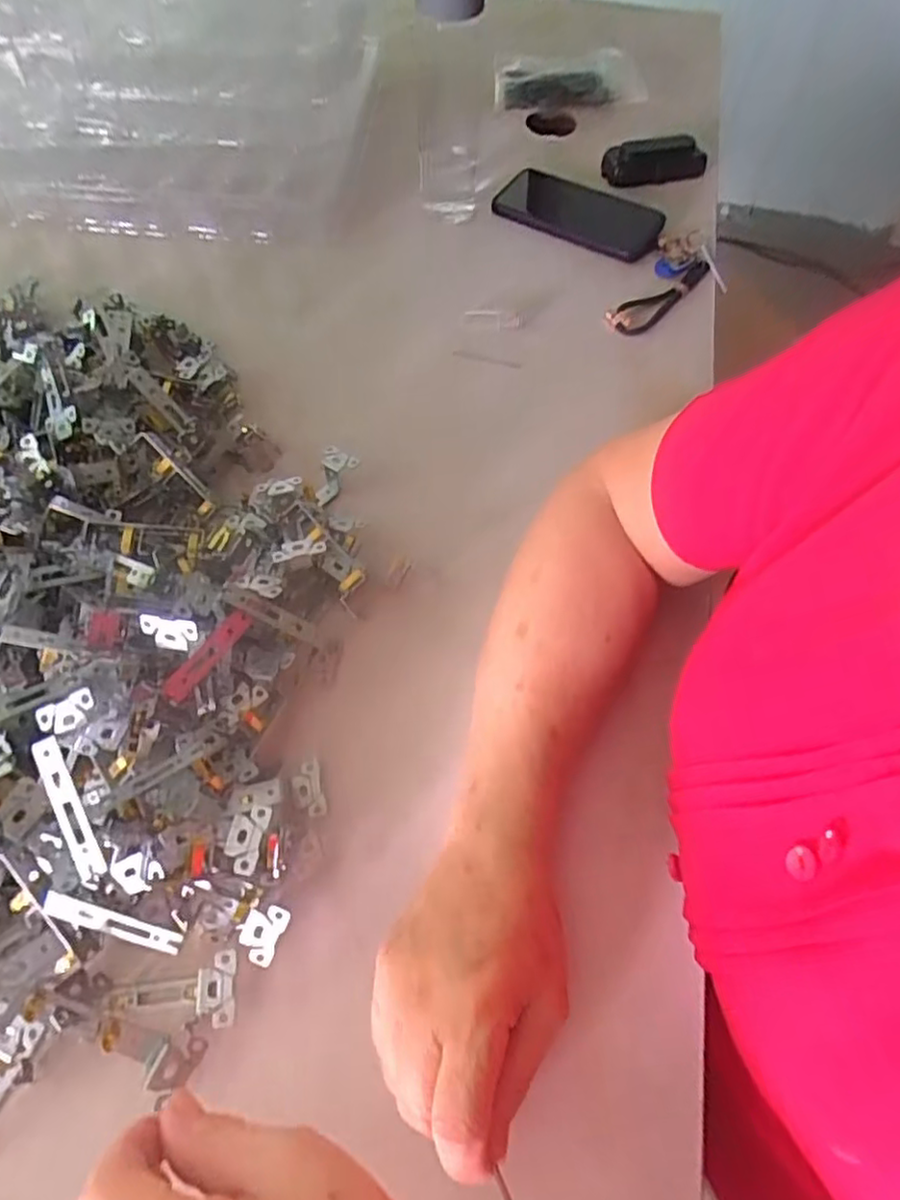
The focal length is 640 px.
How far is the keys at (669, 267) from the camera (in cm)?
58.9
